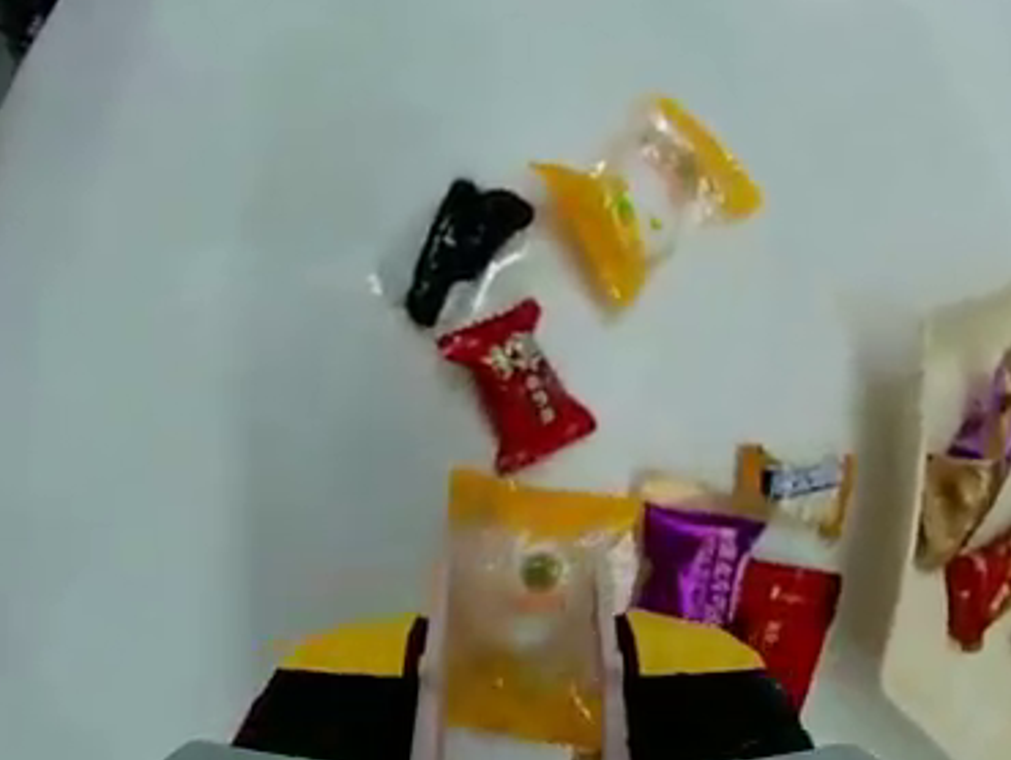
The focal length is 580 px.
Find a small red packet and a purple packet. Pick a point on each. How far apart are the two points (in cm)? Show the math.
Small red packet: pixel (520, 384), depth ~ 15.9 cm
Purple packet: pixel (668, 559), depth ~ 14.5 cm
Offset in the image plane ~ 6.1 cm
Depth offset = 15.9 - 14.5 = 1.4 cm
Distance = sqrt(offset in the image plane**2 + depth offset**2) = sqrt(6.1**2 + 1.4**2) = 6.3 cm
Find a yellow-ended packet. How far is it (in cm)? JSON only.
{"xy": [648, 192], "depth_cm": 17.3}
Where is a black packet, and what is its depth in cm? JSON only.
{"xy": [457, 239], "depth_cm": 17.5}
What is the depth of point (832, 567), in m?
0.156
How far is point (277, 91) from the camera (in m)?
0.201
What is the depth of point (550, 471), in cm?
16.3
